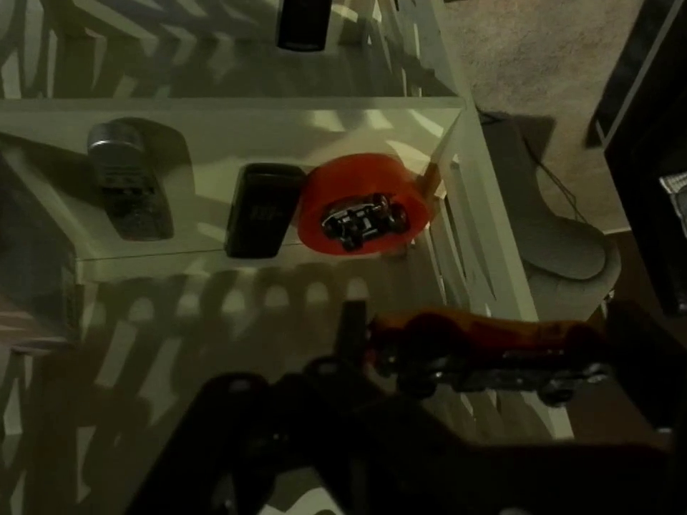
Where along the depth axis is the orange bowl seen at (348, 174), counting from the camera, in mm?
431 mm
Where along the depth axis is point (37, 488), counting from the camera, in mm?
468 mm
Where along the depth axis is the orange-and-black toy car seen at (446, 332), counting from the camera, in mm?
152 mm
Where along the depth axis is the brown box seen at (16, 243), counting from the camera, in mm?
394 mm
Where along the depth axis is point (295, 68), counting from the camera, in mm?
695 mm
Where along the depth axis is point (131, 208), counting from the camera, in mm?
436 mm
